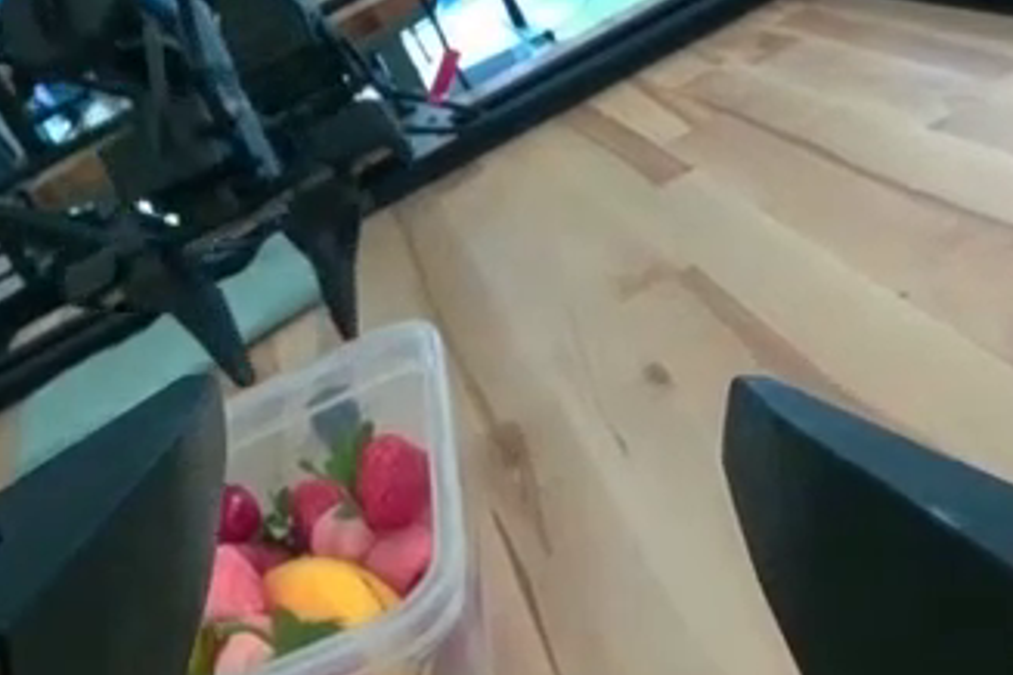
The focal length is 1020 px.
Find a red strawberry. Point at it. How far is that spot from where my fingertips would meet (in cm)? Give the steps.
Where the fingertips would meet: at (504, 421), depth ≈ 10.9 cm
Red strawberry: at (394, 469), depth ≈ 36.1 cm
Ahead = object depth − fingertip depth = 36.1 − 10.9 = 25.2 cm
Right of the fingertips ≈ -1.4 cm
Down from the fingertips ≈ 6.0 cm
Distance = √(ahead² + right² + down²) = √(25.2² + (-1.4)² + 6.0²) = 25.9 cm
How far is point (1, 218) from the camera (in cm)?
70.2
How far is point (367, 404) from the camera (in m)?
0.408
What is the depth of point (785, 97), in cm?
59.4
